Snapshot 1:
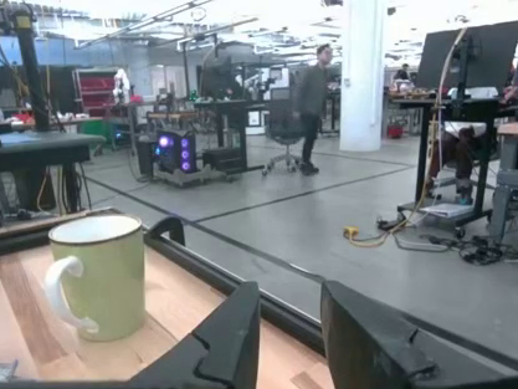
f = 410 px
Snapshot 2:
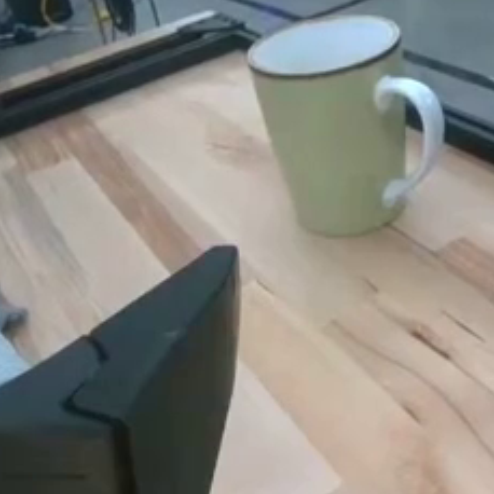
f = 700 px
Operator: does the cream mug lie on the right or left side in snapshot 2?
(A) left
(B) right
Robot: B
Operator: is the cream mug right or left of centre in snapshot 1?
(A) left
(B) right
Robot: A
